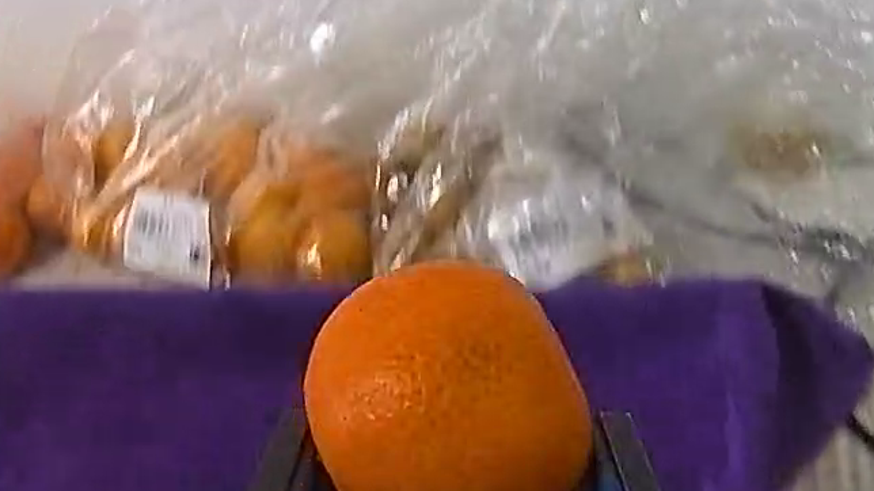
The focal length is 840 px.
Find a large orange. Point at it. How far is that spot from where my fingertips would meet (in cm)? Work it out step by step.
Where the fingertips would meet: at (460, 451), depth ≈ 12.9 cm
Large orange: at (441, 392), depth ≈ 10.1 cm
Ahead = object depth − fingertip depth = 10.1 − 12.9 = -2.8 cm
Right of the fingertips ≈ -0.3 cm
Down from the fingertips ≈ -1.6 cm
Distance = √(ahead² + right² + down²) = √((-2.8)² + (-0.3)² + (-1.6)²) = 3.2 cm
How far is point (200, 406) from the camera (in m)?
0.314
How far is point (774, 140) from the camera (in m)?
0.333
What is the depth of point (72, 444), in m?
0.308
